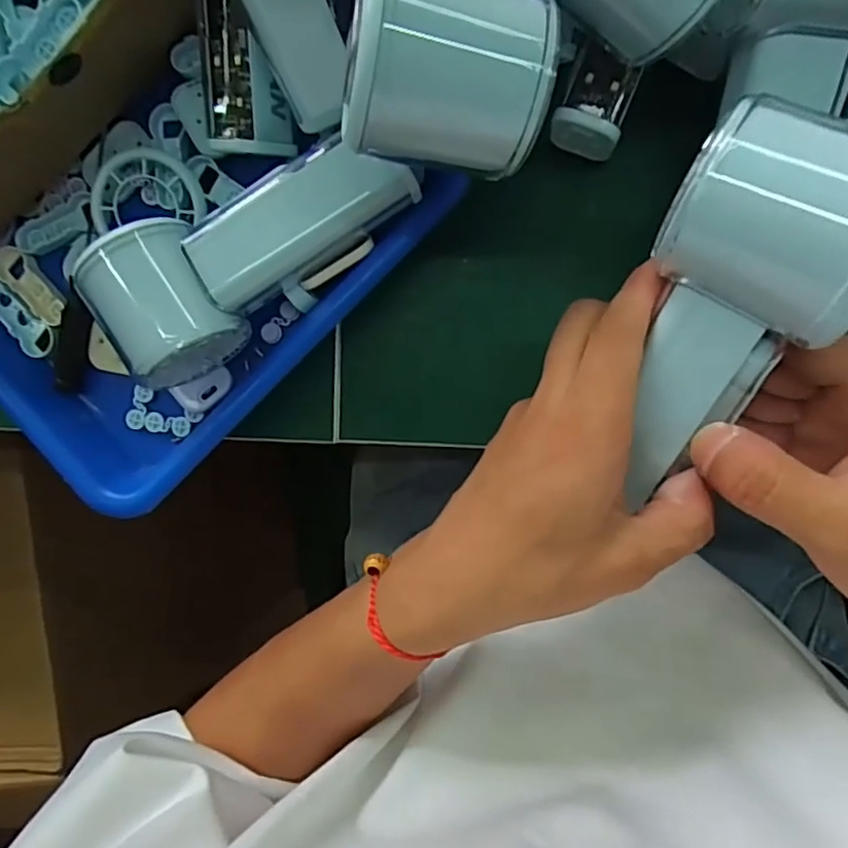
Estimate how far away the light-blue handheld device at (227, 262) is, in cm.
28.0
